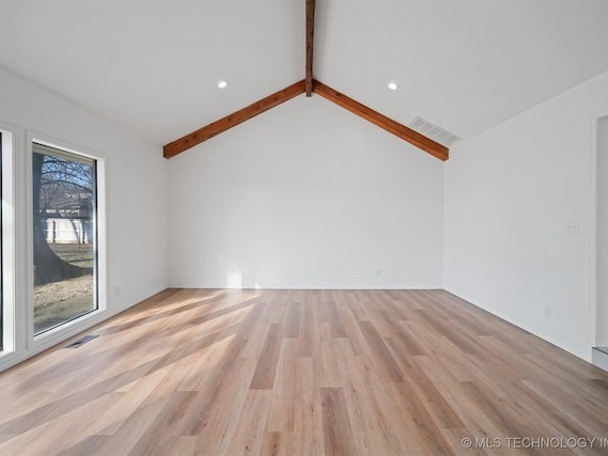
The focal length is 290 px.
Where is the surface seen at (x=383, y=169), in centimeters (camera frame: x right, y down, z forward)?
(146, -108, 526)

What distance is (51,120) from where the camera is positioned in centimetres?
299

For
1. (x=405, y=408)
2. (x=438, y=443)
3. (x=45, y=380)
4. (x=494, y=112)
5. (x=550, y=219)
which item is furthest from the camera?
(x=494, y=112)

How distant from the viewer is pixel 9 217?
2.57 meters

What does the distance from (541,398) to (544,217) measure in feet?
6.23

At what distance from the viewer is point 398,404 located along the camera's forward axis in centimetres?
190

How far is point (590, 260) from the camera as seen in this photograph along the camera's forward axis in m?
2.48

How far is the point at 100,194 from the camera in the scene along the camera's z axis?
380cm

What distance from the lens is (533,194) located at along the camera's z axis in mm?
3118

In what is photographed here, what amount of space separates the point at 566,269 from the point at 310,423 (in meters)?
2.79

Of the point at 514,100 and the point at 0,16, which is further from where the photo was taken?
the point at 514,100

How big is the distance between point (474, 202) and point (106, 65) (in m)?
4.85

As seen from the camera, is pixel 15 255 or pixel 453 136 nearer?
pixel 15 255

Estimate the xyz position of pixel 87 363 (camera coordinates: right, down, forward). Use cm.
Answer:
(-186, 117, 258)

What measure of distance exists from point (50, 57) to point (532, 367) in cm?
486

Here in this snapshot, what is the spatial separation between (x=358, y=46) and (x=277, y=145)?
7.48 feet

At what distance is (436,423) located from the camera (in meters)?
1.71

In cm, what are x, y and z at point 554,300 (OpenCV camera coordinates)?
(254, 73, 284)

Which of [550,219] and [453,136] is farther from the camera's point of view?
[453,136]

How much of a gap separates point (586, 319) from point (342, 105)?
14.4ft

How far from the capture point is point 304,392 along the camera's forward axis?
2.06m

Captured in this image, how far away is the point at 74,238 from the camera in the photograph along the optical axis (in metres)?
3.51

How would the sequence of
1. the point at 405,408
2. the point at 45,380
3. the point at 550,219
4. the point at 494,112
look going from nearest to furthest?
the point at 405,408
the point at 45,380
the point at 550,219
the point at 494,112
